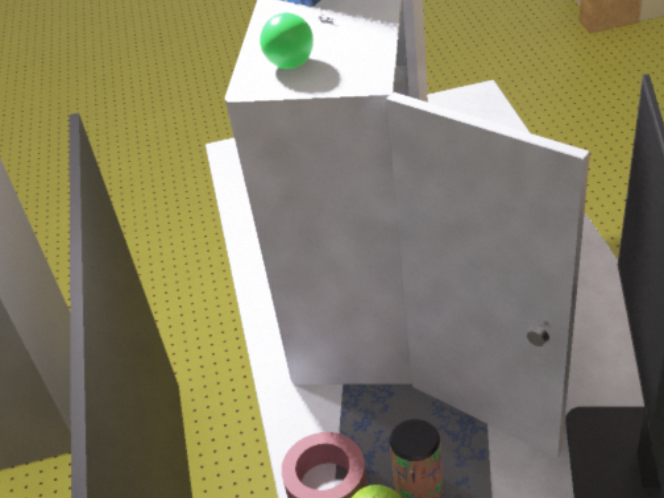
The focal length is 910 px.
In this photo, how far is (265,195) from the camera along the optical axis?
3.823 feet

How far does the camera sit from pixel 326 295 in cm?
127.8

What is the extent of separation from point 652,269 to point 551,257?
0.134 metres

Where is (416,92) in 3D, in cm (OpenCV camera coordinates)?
(12.5, -22.9, 133.3)

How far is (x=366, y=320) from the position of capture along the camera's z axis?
4.280ft

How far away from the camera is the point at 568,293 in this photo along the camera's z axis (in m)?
1.046

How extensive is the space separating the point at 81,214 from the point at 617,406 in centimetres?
94.6

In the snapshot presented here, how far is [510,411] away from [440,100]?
0.890 m

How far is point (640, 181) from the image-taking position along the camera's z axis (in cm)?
112.9

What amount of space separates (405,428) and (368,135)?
0.387 metres

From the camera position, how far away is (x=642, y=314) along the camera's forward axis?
1134 mm

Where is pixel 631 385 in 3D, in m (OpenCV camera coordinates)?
(0.446, 0.203, 1.341)

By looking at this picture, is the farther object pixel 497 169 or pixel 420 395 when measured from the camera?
pixel 420 395

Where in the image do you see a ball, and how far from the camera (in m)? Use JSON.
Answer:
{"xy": [286, 40], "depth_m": 1.066}

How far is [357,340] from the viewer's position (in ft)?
4.381

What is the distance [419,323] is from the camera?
1.270 m
